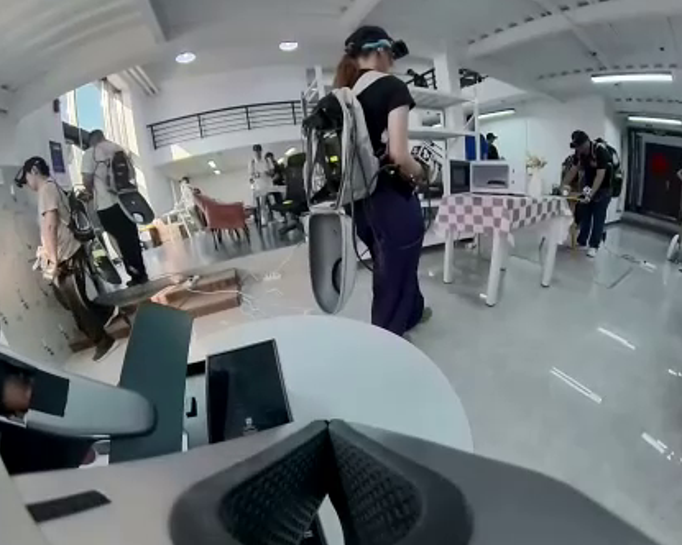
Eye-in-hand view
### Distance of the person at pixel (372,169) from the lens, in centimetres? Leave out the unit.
86.3

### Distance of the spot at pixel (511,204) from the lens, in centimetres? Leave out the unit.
142.3

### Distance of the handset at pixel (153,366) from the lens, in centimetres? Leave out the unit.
13.8

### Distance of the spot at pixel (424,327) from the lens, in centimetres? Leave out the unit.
158.3

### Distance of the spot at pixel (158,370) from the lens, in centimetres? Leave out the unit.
13.9

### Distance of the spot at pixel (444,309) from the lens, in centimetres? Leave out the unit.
176.9

